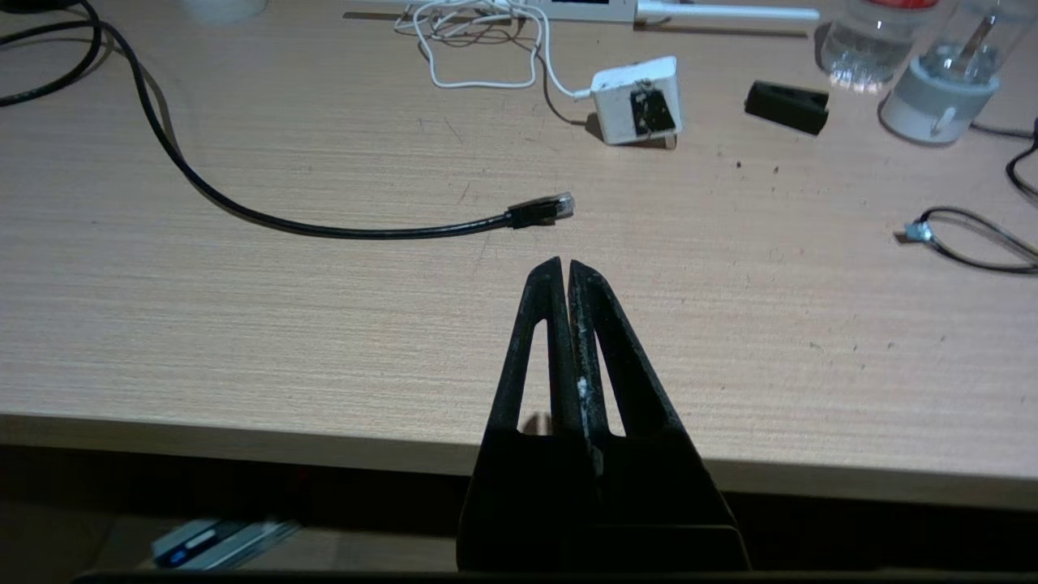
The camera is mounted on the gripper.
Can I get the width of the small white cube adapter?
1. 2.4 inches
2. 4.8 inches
1
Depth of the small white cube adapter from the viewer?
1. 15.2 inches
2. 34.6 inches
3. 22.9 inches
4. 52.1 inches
1
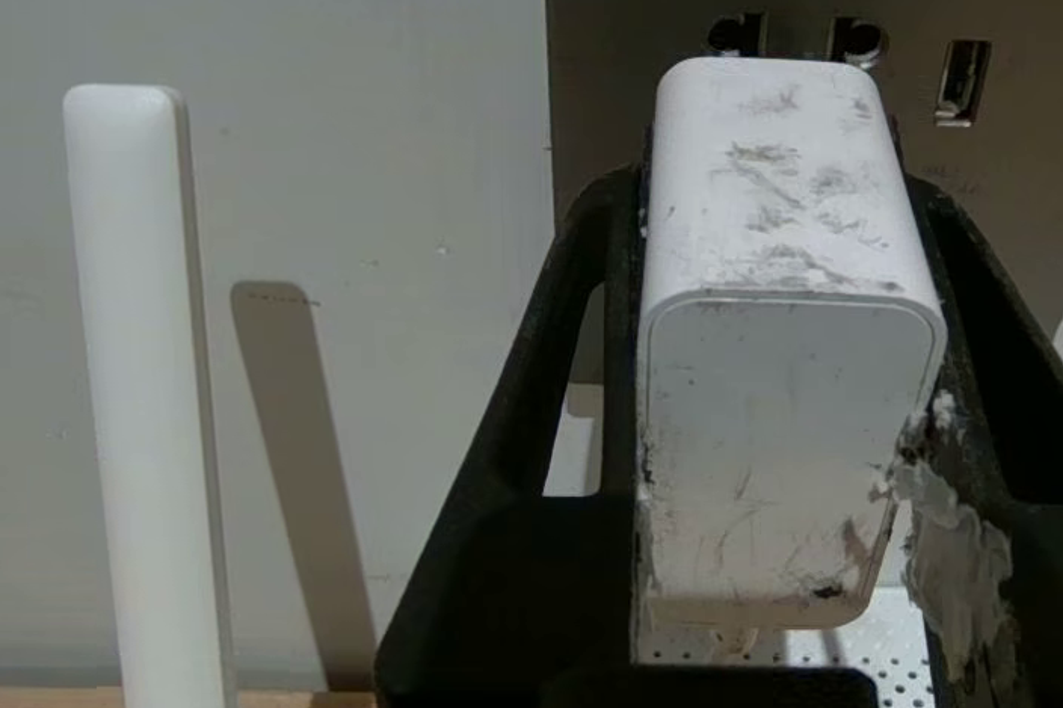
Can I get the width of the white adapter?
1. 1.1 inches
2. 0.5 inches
1
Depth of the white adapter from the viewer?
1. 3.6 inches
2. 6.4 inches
1
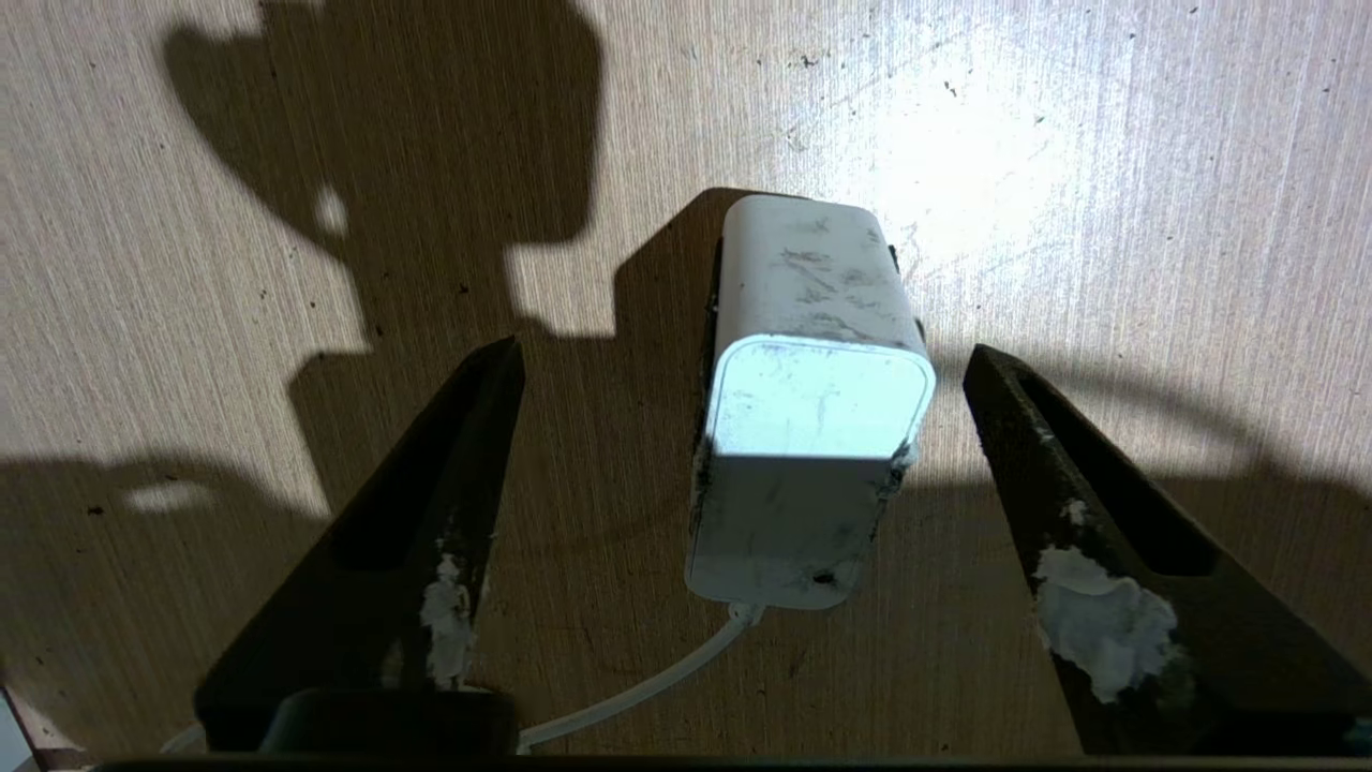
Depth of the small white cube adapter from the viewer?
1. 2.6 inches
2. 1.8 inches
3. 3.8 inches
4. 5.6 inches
3
